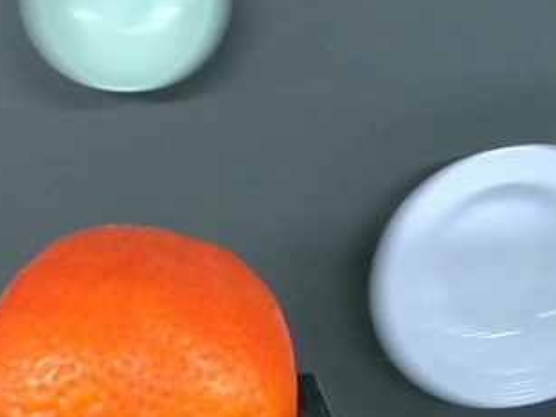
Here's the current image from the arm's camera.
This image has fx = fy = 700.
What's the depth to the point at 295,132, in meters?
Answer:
About 0.568 meters.
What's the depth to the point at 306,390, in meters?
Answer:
About 0.149 meters.
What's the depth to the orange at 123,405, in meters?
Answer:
About 0.115 meters.
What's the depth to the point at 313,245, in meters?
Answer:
About 0.593 meters.
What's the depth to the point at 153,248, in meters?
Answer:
About 0.139 meters.
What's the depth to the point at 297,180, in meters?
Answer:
About 0.578 meters.
